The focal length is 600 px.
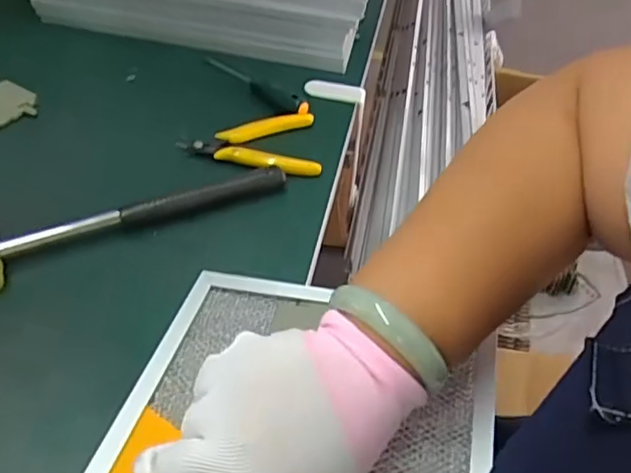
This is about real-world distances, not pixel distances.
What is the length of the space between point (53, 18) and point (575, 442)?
65.6cm

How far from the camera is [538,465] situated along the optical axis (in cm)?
22.8

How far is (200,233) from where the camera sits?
18.84 inches

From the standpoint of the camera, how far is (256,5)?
0.587m

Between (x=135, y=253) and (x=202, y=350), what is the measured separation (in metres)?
0.103

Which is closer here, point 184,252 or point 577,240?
point 577,240

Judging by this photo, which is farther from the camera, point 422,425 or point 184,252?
point 184,252

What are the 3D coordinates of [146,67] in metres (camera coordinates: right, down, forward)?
(-0.183, -0.185, 0.655)

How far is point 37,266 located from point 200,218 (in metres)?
0.116

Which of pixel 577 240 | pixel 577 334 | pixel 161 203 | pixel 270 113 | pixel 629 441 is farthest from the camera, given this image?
pixel 577 334

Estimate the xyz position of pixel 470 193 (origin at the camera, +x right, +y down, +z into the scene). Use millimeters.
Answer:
(81, -23, 307)

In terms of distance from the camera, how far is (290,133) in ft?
1.803

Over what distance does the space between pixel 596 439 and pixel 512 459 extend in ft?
0.181

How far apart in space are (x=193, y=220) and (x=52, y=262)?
101 millimetres

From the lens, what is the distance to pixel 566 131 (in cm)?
30.1

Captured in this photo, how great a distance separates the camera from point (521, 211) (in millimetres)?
296

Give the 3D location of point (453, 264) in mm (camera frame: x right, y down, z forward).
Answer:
(69, 14, 297)

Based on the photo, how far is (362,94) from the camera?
1.963 ft

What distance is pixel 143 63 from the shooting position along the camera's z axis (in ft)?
2.154

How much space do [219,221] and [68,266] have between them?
4.39 inches

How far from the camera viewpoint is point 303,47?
617 mm

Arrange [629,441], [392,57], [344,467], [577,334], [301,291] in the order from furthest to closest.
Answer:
[392,57] > [577,334] > [301,291] > [344,467] > [629,441]
